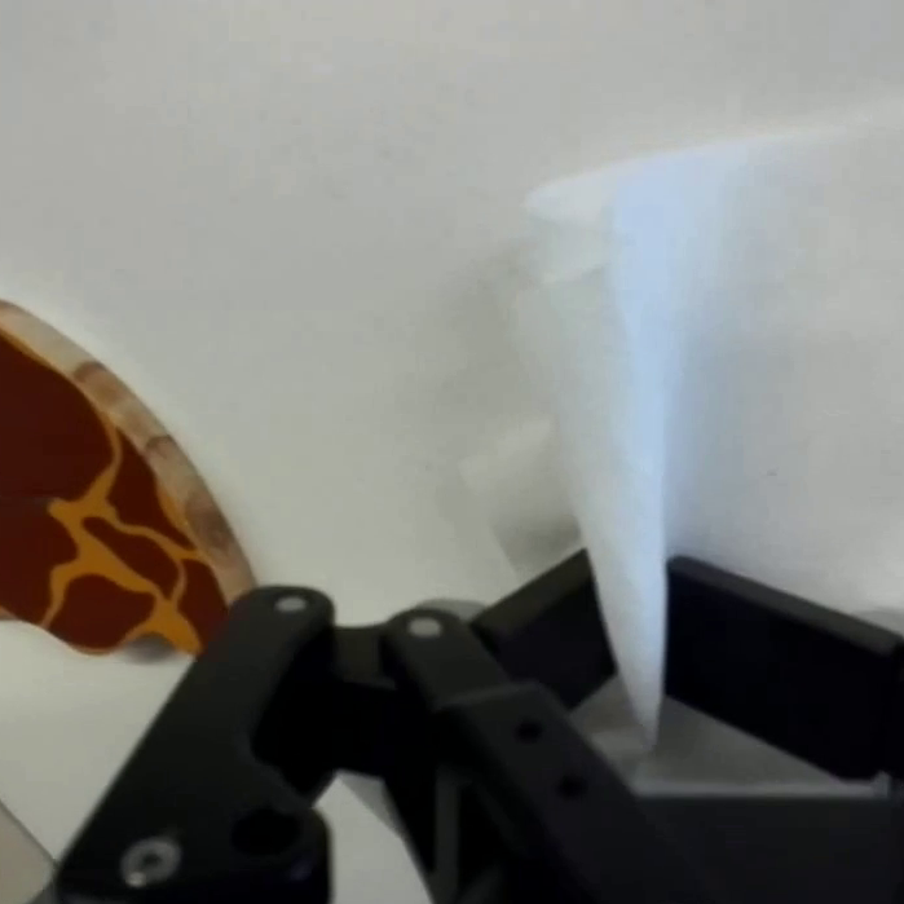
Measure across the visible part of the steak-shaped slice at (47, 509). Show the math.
Real span ≈ 5.4 cm
Endpoints: (18, 620), (88, 357)
Span in pixels = √((88 − 18)² + (620 − 357)²) = 272 px
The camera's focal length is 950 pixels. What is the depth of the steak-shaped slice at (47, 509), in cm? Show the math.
Distance = focal length × real span / span in pixels = 950 × 5.4 / 272 = 18.9 cm
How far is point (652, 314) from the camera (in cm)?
13.8
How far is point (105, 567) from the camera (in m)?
0.175
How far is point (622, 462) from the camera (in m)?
0.141
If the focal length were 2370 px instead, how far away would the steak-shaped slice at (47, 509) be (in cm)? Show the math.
Distance = focal length × real span / span in pixels = 2370 × 5.4 / 272 = 47.1 cm
